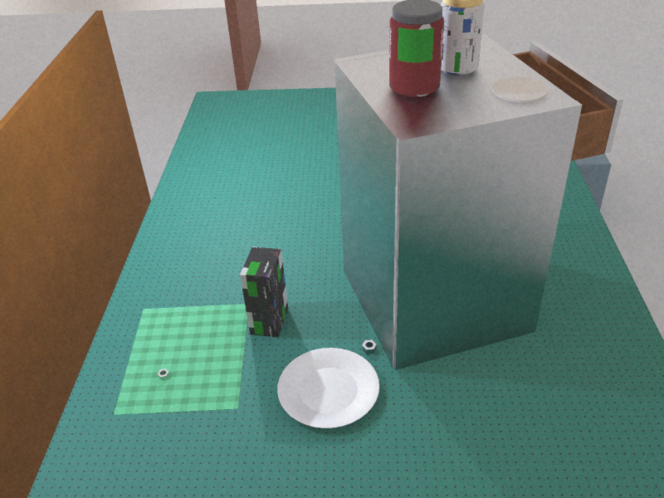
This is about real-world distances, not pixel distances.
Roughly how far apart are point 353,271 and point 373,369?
25.0 cm

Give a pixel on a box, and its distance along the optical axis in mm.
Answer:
[265,291], 1338 mm

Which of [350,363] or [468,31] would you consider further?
[350,363]

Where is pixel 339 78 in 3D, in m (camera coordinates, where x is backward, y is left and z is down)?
(-1.245, -0.015, -0.317)

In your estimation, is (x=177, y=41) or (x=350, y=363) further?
(x=177, y=41)

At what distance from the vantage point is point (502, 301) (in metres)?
1.31

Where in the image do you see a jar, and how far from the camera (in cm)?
(416, 47), 106.4 cm

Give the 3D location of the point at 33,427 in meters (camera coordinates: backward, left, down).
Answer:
(-1.711, 0.762, 0.455)

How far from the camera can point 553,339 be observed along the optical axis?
137.9cm

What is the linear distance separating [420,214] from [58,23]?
5128 millimetres

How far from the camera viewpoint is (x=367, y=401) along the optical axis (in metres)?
1.26

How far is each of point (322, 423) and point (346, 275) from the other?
0.43m

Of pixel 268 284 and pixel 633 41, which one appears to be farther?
pixel 633 41

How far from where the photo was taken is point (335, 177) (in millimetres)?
1898

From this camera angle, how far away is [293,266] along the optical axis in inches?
62.86

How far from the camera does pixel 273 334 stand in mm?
1413

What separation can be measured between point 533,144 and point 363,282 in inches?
18.78

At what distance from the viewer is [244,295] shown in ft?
4.44

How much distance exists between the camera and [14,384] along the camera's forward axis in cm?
162.2
